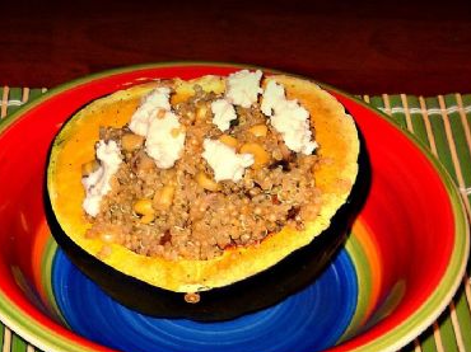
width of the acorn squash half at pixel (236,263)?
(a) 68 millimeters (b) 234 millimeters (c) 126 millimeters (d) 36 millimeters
c
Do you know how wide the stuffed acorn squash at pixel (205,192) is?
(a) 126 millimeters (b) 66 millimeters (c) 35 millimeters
a
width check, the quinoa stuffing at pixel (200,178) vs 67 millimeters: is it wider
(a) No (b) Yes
b
